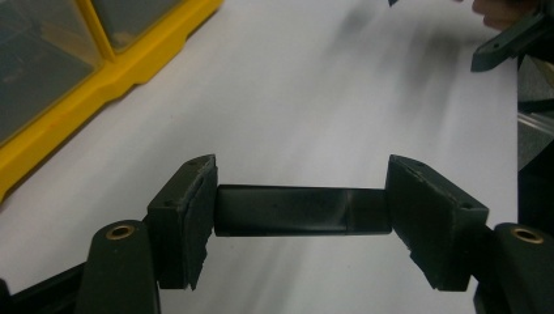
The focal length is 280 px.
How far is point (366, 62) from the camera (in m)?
0.267
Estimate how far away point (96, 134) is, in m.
0.193
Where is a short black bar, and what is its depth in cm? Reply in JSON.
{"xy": [259, 211], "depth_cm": 8.3}
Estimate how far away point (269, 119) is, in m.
0.218
